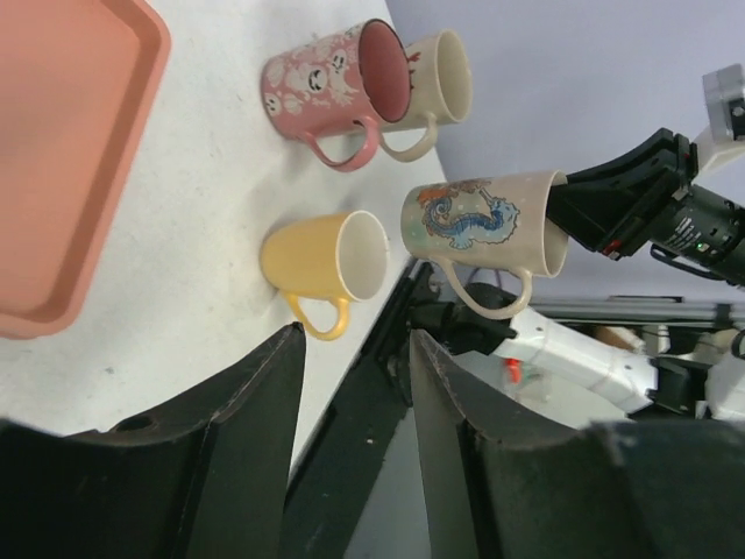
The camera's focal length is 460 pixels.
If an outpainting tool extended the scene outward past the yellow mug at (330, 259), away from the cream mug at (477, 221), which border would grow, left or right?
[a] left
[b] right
[a] left
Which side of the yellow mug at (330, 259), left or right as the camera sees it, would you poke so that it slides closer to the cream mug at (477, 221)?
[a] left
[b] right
[a] left
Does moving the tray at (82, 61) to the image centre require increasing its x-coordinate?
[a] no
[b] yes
[b] yes
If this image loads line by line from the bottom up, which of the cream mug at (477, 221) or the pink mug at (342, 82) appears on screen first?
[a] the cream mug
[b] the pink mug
[a] the cream mug
